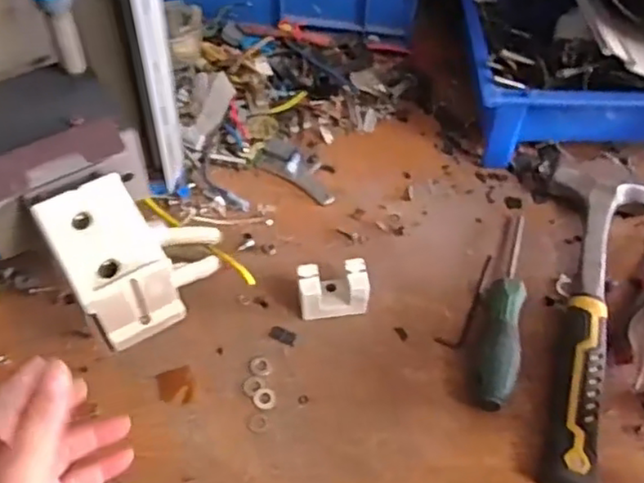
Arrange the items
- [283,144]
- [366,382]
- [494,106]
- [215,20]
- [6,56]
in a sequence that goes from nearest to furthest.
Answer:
[6,56]
[366,382]
[494,106]
[283,144]
[215,20]

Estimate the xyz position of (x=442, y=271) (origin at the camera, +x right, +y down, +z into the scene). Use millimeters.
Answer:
(102, 28, 536)

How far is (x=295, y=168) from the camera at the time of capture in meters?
0.591

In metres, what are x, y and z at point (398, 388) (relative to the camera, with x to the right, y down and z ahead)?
(0.058, 0.113, 0.472)

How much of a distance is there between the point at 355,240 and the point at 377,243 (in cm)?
1.9

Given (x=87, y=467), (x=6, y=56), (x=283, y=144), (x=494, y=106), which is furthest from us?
(x=283, y=144)

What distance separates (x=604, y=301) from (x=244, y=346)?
29.0cm

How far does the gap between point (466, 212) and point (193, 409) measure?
11.53 inches

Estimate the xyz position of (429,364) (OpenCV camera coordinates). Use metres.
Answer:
(0.083, 0.097, 0.484)

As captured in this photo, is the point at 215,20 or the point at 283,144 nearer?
the point at 283,144

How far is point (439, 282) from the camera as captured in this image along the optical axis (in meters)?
0.529

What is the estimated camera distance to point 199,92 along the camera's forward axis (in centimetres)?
63.1

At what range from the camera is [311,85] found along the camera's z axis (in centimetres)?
65.6

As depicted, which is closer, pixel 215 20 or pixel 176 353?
pixel 176 353

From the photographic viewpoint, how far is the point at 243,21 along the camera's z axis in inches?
27.68

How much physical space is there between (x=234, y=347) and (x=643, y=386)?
0.316 meters

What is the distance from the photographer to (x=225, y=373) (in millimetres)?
476

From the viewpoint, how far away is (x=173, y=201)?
0.571 meters

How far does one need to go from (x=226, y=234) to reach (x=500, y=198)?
0.250 metres

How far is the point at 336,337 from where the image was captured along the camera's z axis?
0.495 meters

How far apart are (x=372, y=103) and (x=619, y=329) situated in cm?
32.1

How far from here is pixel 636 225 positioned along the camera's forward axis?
1.872 feet

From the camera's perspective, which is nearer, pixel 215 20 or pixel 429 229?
pixel 429 229
